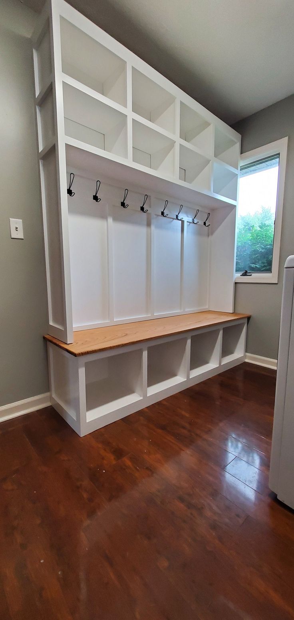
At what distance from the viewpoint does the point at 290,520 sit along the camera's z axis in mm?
923

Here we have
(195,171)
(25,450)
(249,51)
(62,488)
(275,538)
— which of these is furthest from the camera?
(195,171)

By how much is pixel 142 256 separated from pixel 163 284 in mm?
365

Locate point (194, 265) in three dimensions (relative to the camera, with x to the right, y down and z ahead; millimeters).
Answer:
(506, -472, 2613)

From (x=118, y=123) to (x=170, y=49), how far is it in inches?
27.4

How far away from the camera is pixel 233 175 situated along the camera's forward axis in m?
2.51

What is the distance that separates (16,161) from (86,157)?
1.39 feet

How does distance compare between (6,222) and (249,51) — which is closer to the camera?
(6,222)

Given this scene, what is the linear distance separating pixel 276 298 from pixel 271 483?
5.83 ft

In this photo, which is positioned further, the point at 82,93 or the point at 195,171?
the point at 195,171

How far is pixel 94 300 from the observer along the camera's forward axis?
184cm

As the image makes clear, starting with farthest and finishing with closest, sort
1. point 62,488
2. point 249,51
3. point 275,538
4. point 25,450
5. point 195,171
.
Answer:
point 195,171 > point 249,51 > point 25,450 > point 62,488 > point 275,538

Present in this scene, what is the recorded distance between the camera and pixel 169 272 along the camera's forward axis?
2.37 metres

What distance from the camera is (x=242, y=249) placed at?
2660 mm

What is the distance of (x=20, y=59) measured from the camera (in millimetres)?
1428

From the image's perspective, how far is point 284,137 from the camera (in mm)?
2205

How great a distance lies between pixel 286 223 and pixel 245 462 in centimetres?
203

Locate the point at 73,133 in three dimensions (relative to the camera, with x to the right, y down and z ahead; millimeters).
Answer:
(-497, -1196, 1658)

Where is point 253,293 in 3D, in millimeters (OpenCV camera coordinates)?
(1109, -173, 2547)

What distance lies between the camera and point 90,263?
1.79m

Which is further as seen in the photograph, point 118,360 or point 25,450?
point 118,360

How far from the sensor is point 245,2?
1.42 meters

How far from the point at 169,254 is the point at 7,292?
4.68 ft
